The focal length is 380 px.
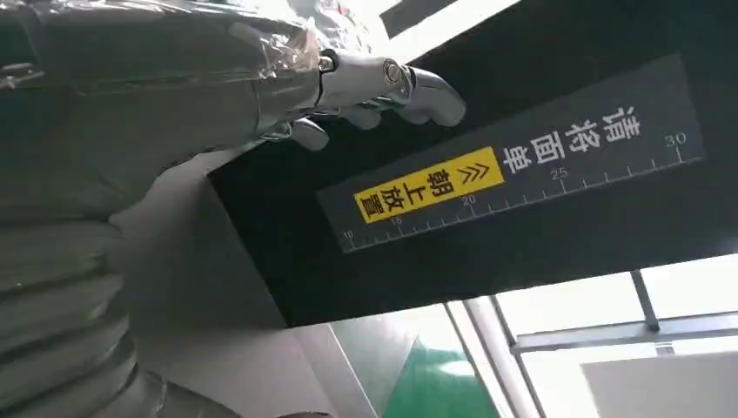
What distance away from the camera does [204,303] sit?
26.5 cm

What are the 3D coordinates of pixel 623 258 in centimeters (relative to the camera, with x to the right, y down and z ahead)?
(13.0, 2.3, 19.1)

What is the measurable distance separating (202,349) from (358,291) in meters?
0.112

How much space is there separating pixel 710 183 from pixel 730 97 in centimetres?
3.7

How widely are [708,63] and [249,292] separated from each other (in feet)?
0.997

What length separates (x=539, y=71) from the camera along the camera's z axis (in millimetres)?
182

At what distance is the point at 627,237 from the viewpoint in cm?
18.7

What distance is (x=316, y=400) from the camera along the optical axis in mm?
319

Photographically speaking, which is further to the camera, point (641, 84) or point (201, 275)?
point (201, 275)

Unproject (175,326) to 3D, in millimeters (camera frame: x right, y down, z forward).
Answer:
(-124, 74, 242)

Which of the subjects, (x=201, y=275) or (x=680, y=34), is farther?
(x=201, y=275)

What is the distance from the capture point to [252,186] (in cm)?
28.9

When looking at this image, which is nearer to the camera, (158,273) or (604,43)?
(604,43)

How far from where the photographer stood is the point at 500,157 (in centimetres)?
20.2

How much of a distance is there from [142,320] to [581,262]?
25.5 cm

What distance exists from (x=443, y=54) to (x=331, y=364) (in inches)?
10.93

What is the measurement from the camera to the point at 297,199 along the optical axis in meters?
0.274

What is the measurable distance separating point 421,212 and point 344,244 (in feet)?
0.212

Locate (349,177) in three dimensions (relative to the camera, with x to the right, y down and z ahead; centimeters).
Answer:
(-1.2, -2.3, 24.8)

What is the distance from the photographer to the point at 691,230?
0.174 m

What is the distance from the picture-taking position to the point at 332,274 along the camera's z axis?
281 millimetres
